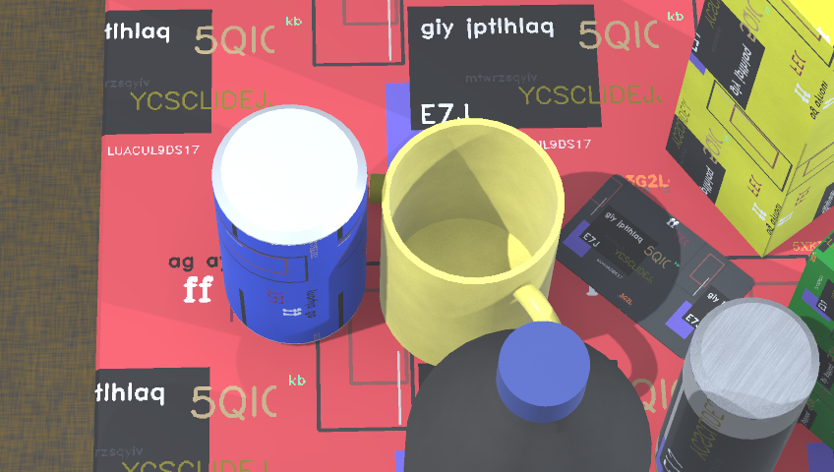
the can at pixel x=739, y=389 depth value ... 98.9 cm
d(the spot at x=391, y=267, the spot at x=227, y=367) ... 10.6 cm
lens-to-card at pixel x=648, y=264 distance ... 115.7 cm
viewer distance to the spot at x=360, y=96 ... 119.0 cm
range to the mug at pixel x=467, y=228 ... 115.8 cm
the spot at x=255, y=78 depth from viewpoint ... 119.3 cm
the spot at x=391, y=267 observed depth ... 107.5 cm
distance from the can at pixel x=739, y=389 to the mug at pixel x=467, y=228 ... 21.0 cm
